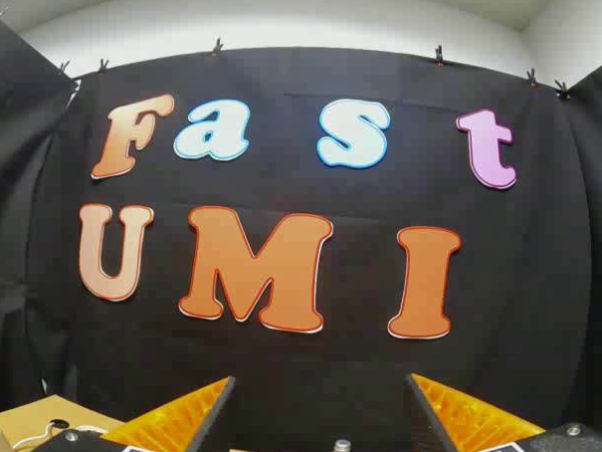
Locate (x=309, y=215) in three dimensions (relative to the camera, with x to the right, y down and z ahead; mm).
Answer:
(21, -30, 796)

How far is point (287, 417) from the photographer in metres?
0.676

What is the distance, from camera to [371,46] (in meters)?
1.075

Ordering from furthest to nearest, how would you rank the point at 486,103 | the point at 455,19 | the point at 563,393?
the point at 455,19
the point at 486,103
the point at 563,393

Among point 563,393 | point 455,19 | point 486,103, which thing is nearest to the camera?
point 563,393

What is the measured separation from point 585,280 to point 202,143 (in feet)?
3.957

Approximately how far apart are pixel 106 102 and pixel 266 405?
4.347 ft

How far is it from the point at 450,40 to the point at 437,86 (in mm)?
476

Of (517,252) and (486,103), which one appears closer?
(517,252)

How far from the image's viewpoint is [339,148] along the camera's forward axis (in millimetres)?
847

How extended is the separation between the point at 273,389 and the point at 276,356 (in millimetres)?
100

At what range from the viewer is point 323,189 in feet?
2.672

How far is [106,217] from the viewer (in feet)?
2.911

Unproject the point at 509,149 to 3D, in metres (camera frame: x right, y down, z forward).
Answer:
(0.612, -0.273, 0.805)

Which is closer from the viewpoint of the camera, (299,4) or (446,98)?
(446,98)

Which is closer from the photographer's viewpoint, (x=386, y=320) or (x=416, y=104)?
(x=386, y=320)

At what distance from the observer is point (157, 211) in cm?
86.3

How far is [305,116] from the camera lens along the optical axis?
2.925 feet

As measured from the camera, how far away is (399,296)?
2.347 ft

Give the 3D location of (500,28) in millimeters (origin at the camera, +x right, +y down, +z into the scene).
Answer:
(940, -1154, 1090)

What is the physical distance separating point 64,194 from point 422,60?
1364 mm

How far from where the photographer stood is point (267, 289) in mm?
763

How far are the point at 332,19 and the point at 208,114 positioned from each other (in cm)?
77.3
